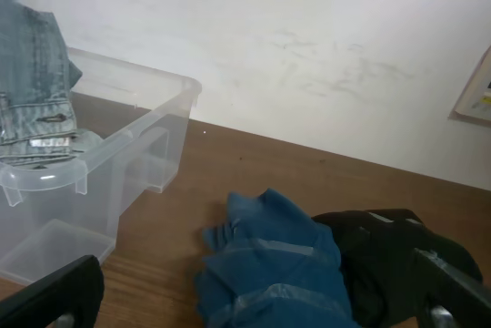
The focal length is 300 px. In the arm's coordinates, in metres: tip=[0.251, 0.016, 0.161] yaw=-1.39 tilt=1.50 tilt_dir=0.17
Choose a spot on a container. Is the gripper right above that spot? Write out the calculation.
Container: pixel (92, 155)
Spot straight below the gripper: below the image
Gap right in the image ≈ -0.096 m
Gap up in the image ≈ 0.107 m
Image right, in the arm's axes = (cos(yaw), sin(yaw)) = (cos(-1.39), sin(-1.39)) = (0.180, -0.984)
Image up, in the arm's axes = (-sin(yaw), cos(yaw)) = (0.984, 0.180)
Move = gap right × image right + gap up × image up = -0.096 × (0.180, -0.984) + 0.107 × (0.984, 0.180) = (0.088, 0.114) m
Target = tip + move = (0.251, 0.016) + (0.088, 0.114) = (0.339, 0.130) m
Distance to move = √(0.088² + 0.114²) = 0.144 m
Lined up (within 0.02 m)? 0.144 ≥ 0.02, so no
